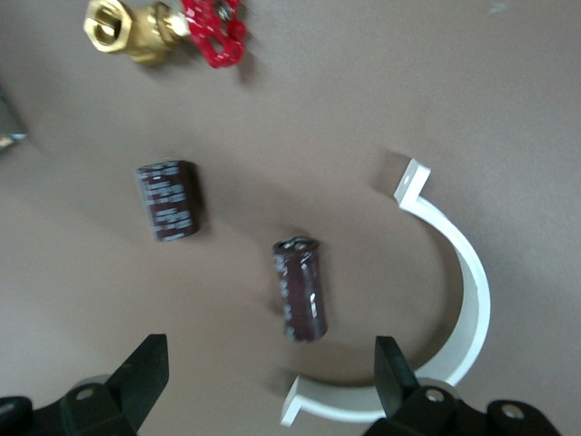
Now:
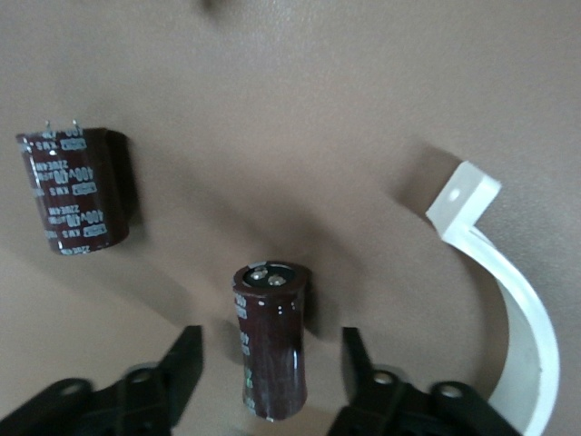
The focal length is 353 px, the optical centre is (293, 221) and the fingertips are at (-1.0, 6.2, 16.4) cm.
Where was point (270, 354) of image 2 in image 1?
[300, 294]
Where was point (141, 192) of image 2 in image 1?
[206, 199]
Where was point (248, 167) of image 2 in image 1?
[275, 176]
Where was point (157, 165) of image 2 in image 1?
[216, 181]
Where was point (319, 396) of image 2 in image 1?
[335, 332]
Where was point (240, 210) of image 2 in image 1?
[271, 205]
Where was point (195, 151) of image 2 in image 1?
[240, 169]
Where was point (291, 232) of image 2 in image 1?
[306, 217]
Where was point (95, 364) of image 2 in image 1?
[185, 313]
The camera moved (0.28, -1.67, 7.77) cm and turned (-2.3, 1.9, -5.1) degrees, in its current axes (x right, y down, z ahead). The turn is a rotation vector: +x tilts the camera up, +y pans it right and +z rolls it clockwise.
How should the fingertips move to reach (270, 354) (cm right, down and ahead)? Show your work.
Match in image 1: (300, 294)
Lens distortion: small
Corrected for the turn = (300, 294) rotated by (2.3, -1.9, 5.1) degrees = (282, 279)
Disparity in y = 279 − 354 = -75 px
Pixels from centre = 279 − 221 = 58 px
Depth = (focal length × move down − pixels from centre × move ahead) ÷ disparity = (353 × (-1.67) − 58 × 7.77) ÷ (-75) = (-589.51 − 450.66) ÷ (-75) = -1040.17 ÷ (-75) = 13.9 cm
Right of the camera = (x − centre x) × depth ÷ focal length = (270 − 293) × 13.9 ÷ 353 = -0.9 cm
Down from the camera = (y − centre y) × depth ÷ focal length = (354 − 221) × 13.9 ÷ 353 = 5.2 cm
Offset = (right, down, depth) − fingertips = (-0.9, 5.2, 13.9) − (-1.0, 6.2, 16.4) = (0.1, -1.0, -2.5) cm
Between the fingers? maybe
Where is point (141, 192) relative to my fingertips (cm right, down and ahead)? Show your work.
Match in image 1: (206, 199)
Lens distortion: small
Corrected for the turn = (206, 199) rotated by (2.3, -1.9, 5.1) degrees = (196, 176)
Disparity in x = 196 − 141 = 55 px
Pixels from centre = 196 − 293 = -97 px
Depth = (focal length × move right − pixels from centre × move ahead) ÷ disparity = (353 × 0.28 − (-97) × 7.77) ÷ 55 = (98.84 − (-753.69)) ÷ 55 = 852.53 ÷ 55 = 15.5 cm
Right of the camera = (x − centre x) × depth ÷ focal length = (141 − 293) × 15.5 ÷ 353 = -6.7 cm
Down from the camera = (y − centre y) × depth ÷ focal length = (192 − 221) × 15.5 ÷ 353 = -1.3 cm
Offset = (right, down, depth) − fingertips = (-6.7, -1.3, 15.5) − (-1.0, 6.2, 16.4) = (-5.7, -7.5, -0.9) cm
Between the fingers? no
